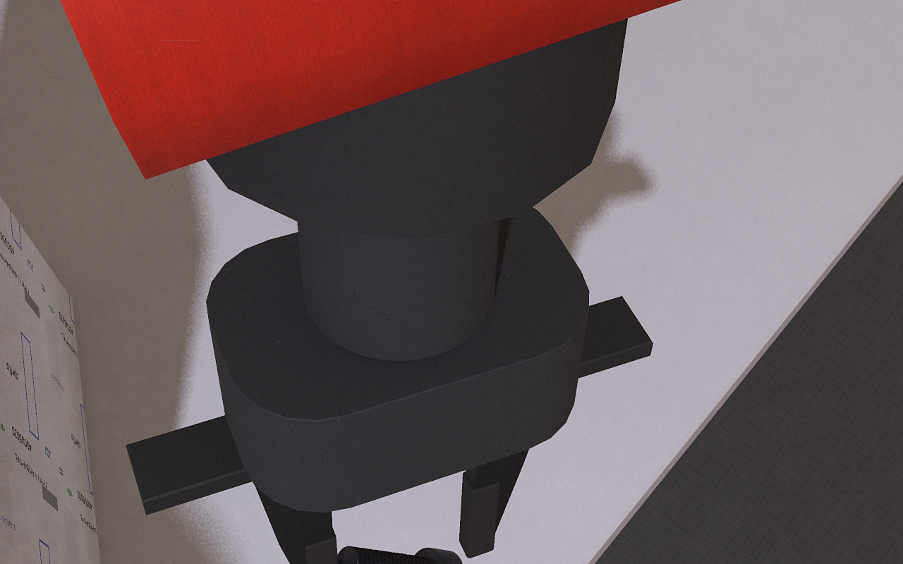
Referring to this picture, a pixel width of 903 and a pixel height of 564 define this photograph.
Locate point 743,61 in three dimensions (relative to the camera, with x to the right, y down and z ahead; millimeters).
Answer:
(137, -104, 611)

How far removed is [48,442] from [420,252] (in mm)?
272

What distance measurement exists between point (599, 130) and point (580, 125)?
1.1 centimetres

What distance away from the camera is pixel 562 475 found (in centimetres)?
52.8

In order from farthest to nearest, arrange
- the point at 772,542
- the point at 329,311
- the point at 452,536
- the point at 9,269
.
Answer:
the point at 772,542 → the point at 452,536 → the point at 9,269 → the point at 329,311

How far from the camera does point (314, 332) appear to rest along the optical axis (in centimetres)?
28.4

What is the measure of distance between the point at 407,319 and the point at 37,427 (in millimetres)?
247

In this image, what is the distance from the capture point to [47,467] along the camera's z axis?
1.530 ft

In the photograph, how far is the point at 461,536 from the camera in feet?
1.262

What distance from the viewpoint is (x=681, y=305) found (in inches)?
22.00

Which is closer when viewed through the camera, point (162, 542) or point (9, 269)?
point (9, 269)

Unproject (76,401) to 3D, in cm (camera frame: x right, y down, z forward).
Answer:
(-15.4, 4.9, 53.3)

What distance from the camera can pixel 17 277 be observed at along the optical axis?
1.577 ft

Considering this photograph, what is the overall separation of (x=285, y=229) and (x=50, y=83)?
0.140 metres

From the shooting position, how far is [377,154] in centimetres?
20.6

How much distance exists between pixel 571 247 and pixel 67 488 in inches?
9.19

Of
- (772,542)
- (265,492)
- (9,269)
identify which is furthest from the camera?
(772,542)

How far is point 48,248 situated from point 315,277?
343 mm

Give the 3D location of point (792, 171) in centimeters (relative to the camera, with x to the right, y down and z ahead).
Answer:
(15.4, -5.0, 58.6)

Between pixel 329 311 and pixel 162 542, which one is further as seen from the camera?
pixel 162 542

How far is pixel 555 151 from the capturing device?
220mm

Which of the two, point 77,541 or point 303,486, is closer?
point 303,486

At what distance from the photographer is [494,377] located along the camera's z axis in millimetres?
280
